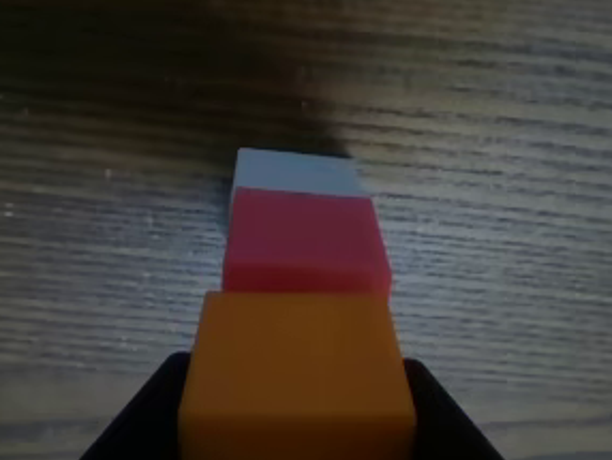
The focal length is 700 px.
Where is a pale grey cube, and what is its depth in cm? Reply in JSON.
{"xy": [300, 172], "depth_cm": 14.5}
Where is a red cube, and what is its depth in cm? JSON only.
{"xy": [307, 249], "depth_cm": 10.5}
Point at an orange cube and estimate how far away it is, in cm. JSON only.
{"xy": [300, 388], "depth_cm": 8.0}
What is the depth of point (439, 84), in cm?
14.9
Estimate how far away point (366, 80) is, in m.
0.149
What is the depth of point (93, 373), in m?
0.173
